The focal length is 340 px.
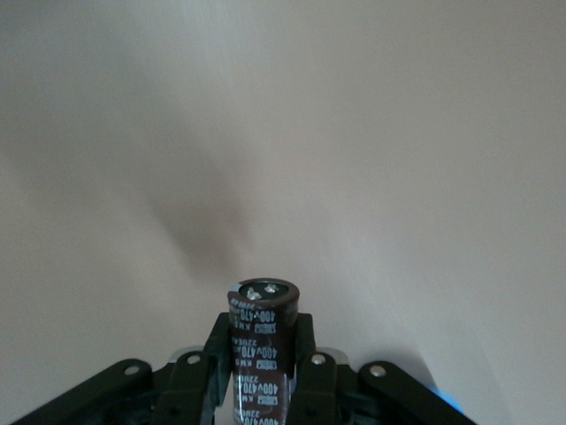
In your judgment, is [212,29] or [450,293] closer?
[212,29]

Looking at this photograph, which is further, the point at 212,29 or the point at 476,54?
the point at 476,54

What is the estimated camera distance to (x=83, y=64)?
0.19 meters

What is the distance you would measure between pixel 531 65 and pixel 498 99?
0.03 m

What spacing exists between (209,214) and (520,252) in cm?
22.5

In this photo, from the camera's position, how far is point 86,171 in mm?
201

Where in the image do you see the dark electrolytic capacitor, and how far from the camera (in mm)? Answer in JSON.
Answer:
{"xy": [262, 305], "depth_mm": 127}

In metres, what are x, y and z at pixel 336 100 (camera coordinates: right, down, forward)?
(0.031, -0.071, 0.210)

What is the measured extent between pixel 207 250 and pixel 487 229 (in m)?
0.20

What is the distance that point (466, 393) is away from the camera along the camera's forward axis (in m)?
0.27

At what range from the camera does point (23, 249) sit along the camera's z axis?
0.680 feet

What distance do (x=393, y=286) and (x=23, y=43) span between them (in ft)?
0.88

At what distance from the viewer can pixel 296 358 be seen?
0.13m

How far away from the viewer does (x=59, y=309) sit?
0.716 feet

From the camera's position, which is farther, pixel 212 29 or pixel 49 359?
pixel 49 359

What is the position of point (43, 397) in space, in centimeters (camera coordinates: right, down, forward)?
(-16.4, 12.2, 23.0)

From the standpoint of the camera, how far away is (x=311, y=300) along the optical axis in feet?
0.78

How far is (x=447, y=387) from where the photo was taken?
0.27 m
